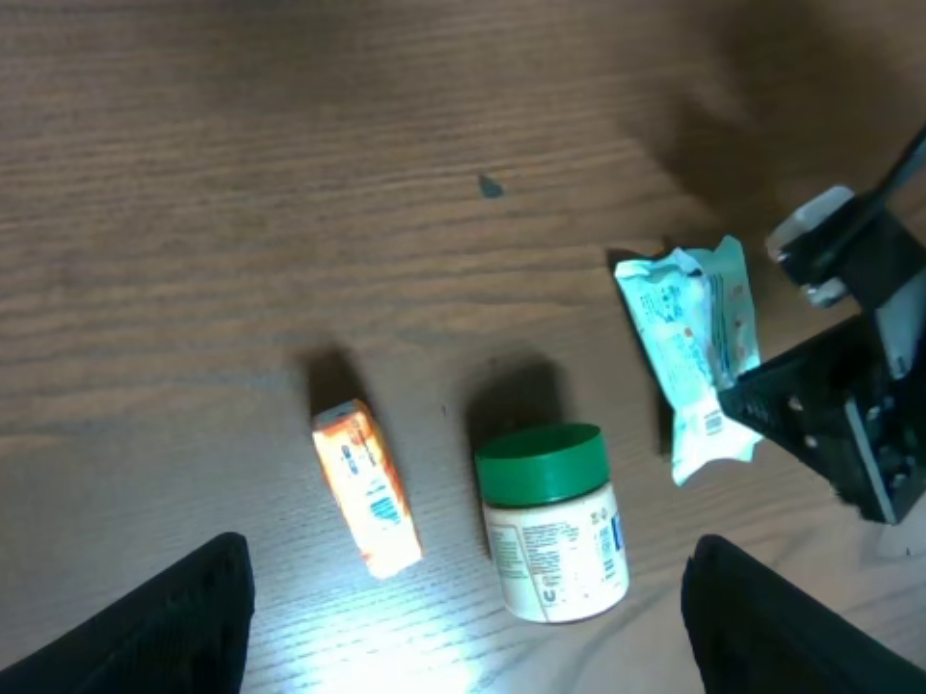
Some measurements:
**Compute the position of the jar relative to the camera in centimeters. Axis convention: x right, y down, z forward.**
(3.7, 5.4, 29.0)

